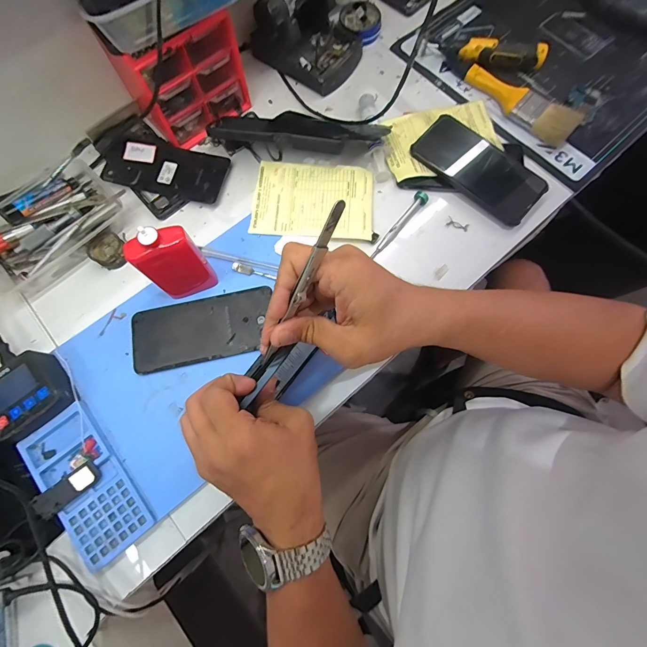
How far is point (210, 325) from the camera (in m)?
0.385
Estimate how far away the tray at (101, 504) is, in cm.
34.1
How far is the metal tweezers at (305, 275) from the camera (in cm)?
25.4
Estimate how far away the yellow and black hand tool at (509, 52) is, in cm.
49.0
